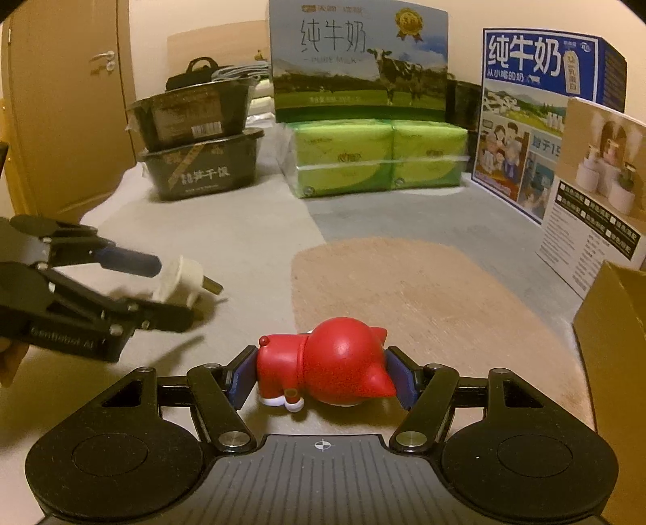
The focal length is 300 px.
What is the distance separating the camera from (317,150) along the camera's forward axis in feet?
1.120

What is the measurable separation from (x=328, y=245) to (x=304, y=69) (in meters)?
0.252

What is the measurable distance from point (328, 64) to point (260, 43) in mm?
1135

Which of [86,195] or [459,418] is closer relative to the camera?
[459,418]

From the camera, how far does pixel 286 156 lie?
40.1 centimetres

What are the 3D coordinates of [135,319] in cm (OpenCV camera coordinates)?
(-9.8, 2.1, 13.7)

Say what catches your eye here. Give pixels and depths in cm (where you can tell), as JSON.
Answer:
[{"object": "tan oval mat", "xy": [424, 299], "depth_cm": 22.2}, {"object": "white product box", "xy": [598, 194]}, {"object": "milk carton box", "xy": [357, 65], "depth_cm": 33.7}, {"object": "plug", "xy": [180, 281], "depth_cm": 18.4}]

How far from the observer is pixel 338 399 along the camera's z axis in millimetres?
117

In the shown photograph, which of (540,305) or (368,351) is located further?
(540,305)

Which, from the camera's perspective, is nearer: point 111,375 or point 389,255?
point 111,375

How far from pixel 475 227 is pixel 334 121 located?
0.743ft

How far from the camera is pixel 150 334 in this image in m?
0.197

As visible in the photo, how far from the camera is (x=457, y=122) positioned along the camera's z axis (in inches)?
17.16

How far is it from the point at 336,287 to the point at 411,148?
0.249 m

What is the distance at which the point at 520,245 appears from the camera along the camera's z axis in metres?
0.284

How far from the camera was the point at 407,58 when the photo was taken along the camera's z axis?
0.339 metres

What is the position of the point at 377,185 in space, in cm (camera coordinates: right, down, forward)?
(7.6, -12.6, 38.9)

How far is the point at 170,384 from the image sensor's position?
0.083m
